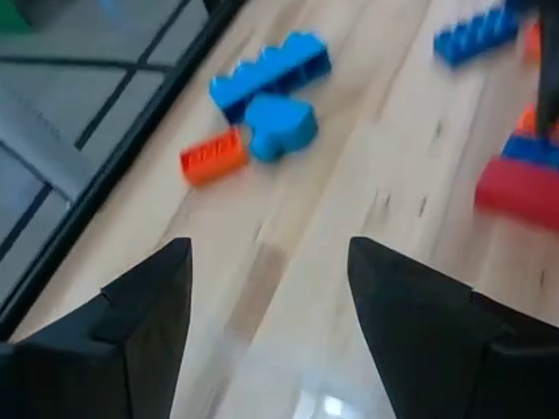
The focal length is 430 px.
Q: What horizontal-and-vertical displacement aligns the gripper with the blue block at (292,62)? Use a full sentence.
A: For the TCP to aim directly at the blue block at (292,62), the required in-plane correction is 2.1 inches to the right and 0.9 inches up.
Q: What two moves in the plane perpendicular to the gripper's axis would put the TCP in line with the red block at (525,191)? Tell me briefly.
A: Move 7.3 inches to the right and 1.8 inches down.
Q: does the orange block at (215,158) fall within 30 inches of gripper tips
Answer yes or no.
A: yes
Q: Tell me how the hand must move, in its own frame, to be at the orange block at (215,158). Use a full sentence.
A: Move 1.0 inches to the left, 2.5 inches down and 12.1 inches forward.
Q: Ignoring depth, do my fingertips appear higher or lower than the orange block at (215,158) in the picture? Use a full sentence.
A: The fingertips are lower in the picture.
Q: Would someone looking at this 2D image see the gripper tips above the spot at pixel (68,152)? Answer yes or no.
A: No.
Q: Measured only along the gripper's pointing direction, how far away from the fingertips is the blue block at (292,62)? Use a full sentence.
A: The forward distance from the fingertips along the gripper's pointing direction to the blue block at (292,62) is 14.2 inches.
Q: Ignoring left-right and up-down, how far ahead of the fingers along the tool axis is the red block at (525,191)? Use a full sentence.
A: Depth-wise, along the approach, the red block at (525,191) lies in front of the fingers by 6.6 inches.
